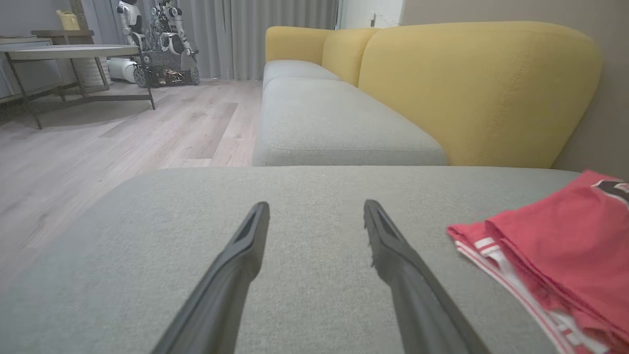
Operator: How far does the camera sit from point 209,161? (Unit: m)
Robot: 1.236 m.
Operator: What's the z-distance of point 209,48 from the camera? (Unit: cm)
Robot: 317.7 cm.
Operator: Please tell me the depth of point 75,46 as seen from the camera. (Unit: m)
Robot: 1.564 m.
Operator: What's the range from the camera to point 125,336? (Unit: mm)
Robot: 183 mm.
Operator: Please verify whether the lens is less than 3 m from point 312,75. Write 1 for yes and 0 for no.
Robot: 1
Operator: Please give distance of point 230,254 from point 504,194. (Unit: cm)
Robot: 46.5 cm.
